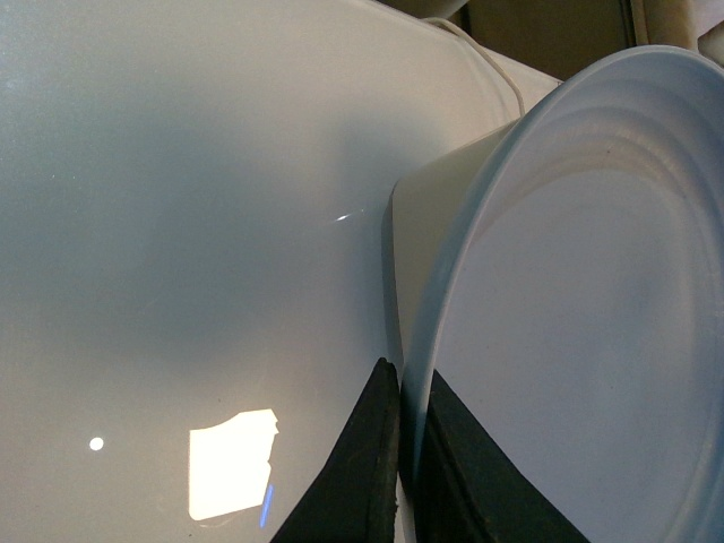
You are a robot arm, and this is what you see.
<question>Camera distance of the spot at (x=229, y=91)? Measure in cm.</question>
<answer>38.9</answer>
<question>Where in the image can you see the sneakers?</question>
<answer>not in the image</answer>
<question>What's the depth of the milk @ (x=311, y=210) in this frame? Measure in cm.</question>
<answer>no milk in this image</answer>
